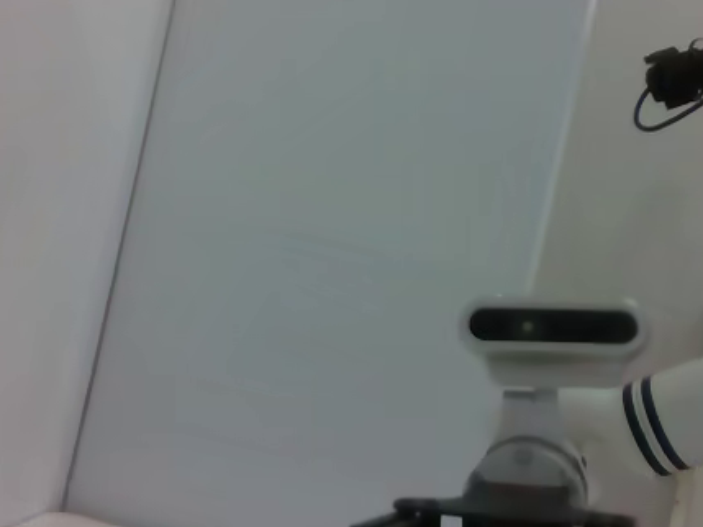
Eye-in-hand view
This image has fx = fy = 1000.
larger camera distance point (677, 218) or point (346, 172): point (677, 218)
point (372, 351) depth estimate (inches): 35
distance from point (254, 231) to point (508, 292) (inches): 9
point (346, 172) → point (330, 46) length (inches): 5
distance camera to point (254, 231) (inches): 36
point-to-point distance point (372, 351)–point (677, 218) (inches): 46
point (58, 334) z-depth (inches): 34
